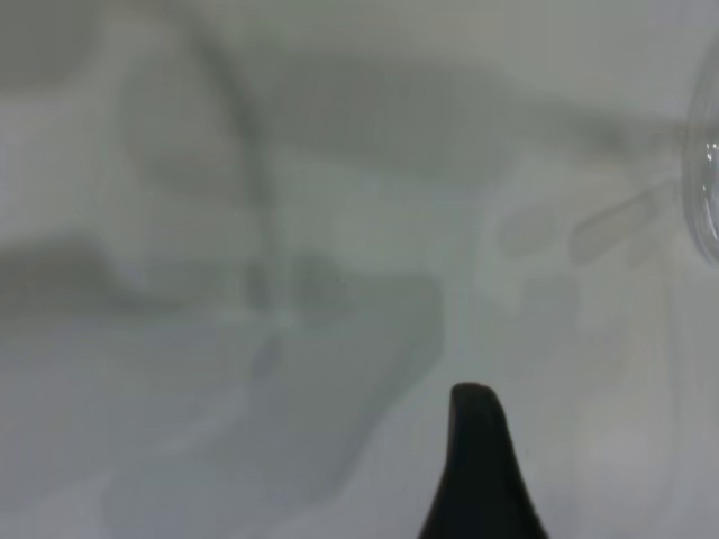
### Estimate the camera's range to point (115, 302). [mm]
127

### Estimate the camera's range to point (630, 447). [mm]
256

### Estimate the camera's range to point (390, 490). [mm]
181

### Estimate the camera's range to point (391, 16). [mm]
154

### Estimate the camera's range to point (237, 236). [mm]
140

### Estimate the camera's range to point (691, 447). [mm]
287

